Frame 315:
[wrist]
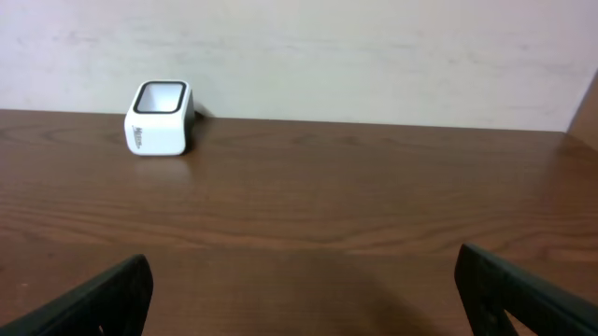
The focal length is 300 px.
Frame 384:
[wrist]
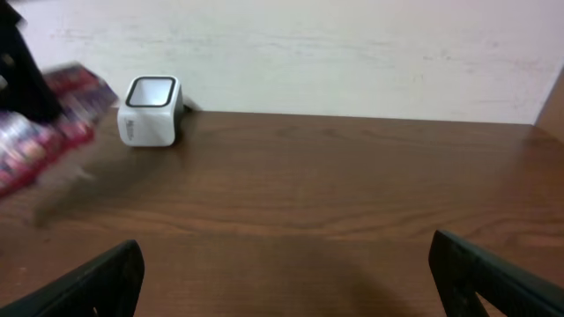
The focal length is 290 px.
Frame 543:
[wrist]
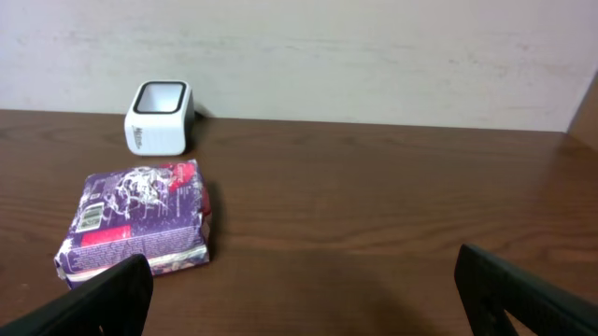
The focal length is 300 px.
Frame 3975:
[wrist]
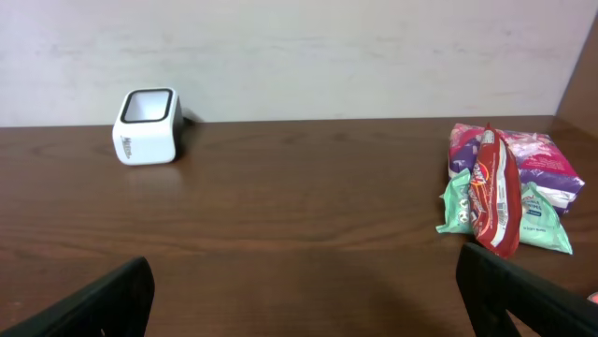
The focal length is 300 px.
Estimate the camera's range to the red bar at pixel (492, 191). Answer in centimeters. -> 30.4
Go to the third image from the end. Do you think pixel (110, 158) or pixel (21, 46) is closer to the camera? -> pixel (21, 46)
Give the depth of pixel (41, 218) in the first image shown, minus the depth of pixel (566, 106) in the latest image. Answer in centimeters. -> -22.3
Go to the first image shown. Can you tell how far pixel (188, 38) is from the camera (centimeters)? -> 54.1
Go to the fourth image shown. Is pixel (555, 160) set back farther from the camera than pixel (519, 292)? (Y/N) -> Y
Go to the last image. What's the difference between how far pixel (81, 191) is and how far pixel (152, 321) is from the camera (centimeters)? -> 15.8
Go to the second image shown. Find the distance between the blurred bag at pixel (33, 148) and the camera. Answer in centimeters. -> 27.1
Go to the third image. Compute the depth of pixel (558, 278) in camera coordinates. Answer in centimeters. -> 29.9
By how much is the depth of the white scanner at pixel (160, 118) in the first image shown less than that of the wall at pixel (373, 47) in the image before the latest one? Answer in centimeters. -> 9.4
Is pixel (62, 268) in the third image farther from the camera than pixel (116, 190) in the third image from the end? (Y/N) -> N
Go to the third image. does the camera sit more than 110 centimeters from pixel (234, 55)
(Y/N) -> N
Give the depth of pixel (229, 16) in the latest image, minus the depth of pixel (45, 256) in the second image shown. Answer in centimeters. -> 21.6
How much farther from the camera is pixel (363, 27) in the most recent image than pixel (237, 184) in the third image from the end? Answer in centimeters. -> 11.1
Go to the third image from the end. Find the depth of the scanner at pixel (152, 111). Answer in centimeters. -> 45.0
